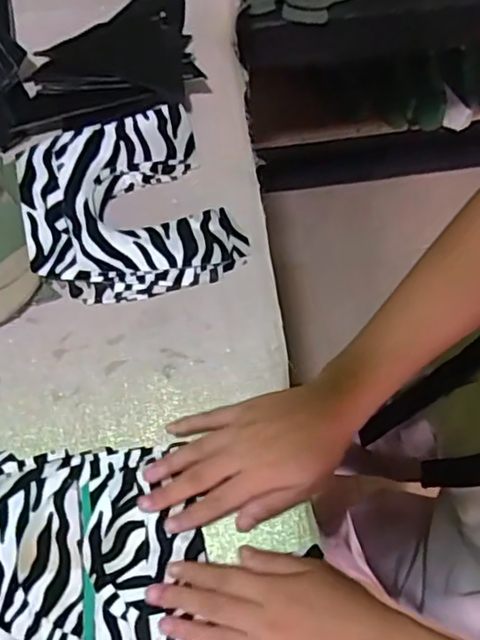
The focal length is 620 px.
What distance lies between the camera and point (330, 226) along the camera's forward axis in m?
1.414

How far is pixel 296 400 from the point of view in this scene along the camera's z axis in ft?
1.433

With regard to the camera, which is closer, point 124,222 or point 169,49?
point 124,222

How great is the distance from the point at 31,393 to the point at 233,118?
12.30 inches

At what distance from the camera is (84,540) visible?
17.24 inches

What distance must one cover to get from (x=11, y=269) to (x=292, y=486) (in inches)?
11.13

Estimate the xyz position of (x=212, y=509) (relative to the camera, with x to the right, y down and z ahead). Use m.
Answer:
(-0.019, 0.131, 0.420)

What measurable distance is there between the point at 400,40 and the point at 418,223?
25.18 inches

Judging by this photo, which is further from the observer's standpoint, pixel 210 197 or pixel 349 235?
pixel 349 235

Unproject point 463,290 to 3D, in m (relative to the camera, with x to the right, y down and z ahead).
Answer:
(0.140, -0.018, 0.394)

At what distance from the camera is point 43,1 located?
24.71 inches

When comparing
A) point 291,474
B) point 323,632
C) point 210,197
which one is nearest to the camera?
point 323,632

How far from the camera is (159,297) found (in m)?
0.525

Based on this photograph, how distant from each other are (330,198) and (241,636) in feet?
3.824

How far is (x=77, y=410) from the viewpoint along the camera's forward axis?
489 mm

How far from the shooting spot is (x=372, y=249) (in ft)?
4.665

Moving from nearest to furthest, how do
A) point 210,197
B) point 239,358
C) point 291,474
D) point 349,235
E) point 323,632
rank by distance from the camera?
point 323,632 < point 291,474 < point 239,358 < point 210,197 < point 349,235

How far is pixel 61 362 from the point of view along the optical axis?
1.661 ft

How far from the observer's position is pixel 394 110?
1.200 meters

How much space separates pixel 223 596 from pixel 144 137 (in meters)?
0.389

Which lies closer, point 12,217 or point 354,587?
point 354,587

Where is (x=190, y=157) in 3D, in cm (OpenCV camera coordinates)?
(-4.4, -14.3, 57.1)

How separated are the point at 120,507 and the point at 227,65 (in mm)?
420
